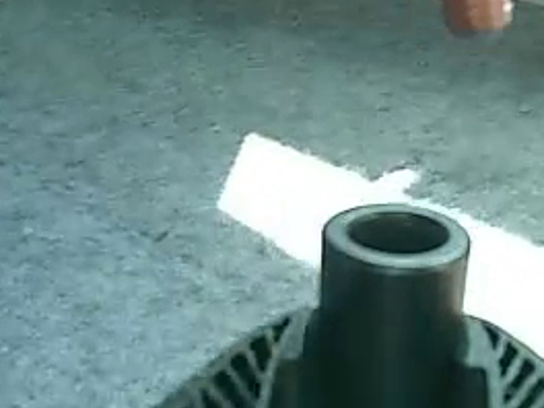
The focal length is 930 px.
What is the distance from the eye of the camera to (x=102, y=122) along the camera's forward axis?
49.7 centimetres

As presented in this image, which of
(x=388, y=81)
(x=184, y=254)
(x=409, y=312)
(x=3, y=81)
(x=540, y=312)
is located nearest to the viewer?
(x=409, y=312)

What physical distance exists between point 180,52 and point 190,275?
221 mm

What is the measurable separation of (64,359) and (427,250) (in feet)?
0.795

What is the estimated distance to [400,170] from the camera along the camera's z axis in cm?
41.0

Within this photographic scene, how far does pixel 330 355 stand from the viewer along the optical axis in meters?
0.115

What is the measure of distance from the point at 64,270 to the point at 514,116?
212mm

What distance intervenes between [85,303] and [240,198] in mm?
80

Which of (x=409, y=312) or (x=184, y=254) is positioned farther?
(x=184, y=254)

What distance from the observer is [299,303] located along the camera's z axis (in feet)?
1.127

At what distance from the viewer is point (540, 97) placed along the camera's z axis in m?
0.446

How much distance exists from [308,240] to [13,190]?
151 mm

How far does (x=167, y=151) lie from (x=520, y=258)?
0.189 meters

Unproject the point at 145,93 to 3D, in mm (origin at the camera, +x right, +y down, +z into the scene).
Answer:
(-67, -60, 519)

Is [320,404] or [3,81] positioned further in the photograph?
[3,81]

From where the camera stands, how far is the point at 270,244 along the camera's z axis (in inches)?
14.94

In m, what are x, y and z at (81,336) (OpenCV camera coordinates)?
(-0.066, 0.047, 0.352)

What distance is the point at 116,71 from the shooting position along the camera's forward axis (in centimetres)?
55.0

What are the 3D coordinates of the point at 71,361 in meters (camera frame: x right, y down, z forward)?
(-0.068, 0.054, 0.342)

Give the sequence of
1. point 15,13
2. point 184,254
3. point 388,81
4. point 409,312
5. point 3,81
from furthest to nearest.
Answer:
point 15,13 → point 3,81 → point 388,81 → point 184,254 → point 409,312

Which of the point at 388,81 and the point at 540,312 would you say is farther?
the point at 388,81

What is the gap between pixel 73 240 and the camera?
0.406 metres

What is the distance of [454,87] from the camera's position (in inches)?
18.48
